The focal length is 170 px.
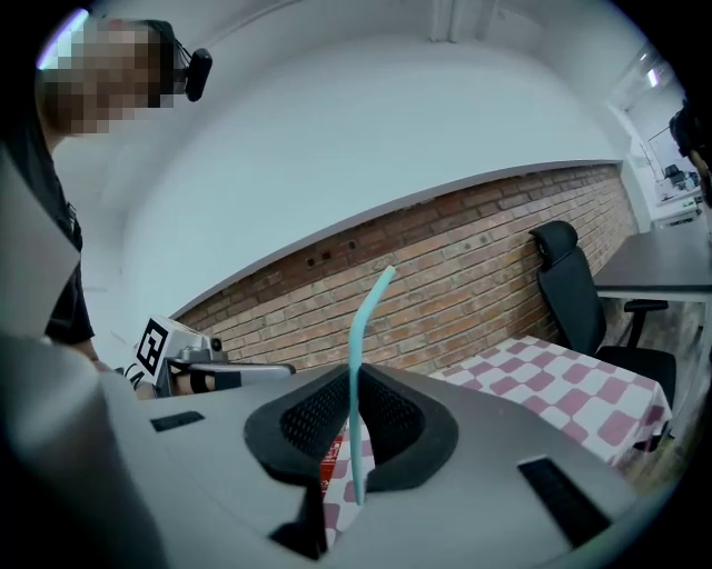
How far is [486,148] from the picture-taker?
46.9cm

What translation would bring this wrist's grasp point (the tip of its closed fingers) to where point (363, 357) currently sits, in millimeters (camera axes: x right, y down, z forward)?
(38, 264, 565)

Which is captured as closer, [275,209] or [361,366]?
[361,366]

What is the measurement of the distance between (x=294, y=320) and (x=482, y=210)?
97.7 cm

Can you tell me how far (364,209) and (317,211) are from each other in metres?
0.17

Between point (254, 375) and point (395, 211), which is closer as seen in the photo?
point (254, 375)

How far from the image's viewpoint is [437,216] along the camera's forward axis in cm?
63.8

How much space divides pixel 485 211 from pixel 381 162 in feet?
1.65

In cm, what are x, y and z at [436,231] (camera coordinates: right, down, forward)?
(33.3, -20.9, 63.8)

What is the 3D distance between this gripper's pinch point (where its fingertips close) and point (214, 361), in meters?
0.17

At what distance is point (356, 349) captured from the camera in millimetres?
104

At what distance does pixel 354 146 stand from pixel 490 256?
71.1cm

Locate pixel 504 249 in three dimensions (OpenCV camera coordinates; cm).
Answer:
(64.9, -14.3, 58.6)

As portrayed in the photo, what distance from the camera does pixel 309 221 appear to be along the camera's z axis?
1.855 ft

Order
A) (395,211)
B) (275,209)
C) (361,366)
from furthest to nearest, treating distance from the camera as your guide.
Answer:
(395,211) > (275,209) > (361,366)

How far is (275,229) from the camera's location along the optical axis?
0.58 metres

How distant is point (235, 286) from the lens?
78.5 centimetres

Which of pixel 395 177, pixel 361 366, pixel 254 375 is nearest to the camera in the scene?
pixel 361 366

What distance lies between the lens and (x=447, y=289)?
62.6 centimetres

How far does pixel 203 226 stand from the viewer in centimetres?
63.8

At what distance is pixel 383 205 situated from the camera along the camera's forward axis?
1.775ft

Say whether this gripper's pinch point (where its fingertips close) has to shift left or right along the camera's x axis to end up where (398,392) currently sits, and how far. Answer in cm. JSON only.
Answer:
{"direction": "right", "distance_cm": 2.7}

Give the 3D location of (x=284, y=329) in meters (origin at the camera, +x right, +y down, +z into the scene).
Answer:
(-0.333, 0.221, 0.732)

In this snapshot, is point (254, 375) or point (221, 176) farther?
point (221, 176)

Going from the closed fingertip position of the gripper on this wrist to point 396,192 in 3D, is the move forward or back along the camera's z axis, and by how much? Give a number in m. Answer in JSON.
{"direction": "forward", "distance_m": 0.417}

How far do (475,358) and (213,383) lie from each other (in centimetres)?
81.6

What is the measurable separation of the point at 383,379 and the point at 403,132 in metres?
0.80
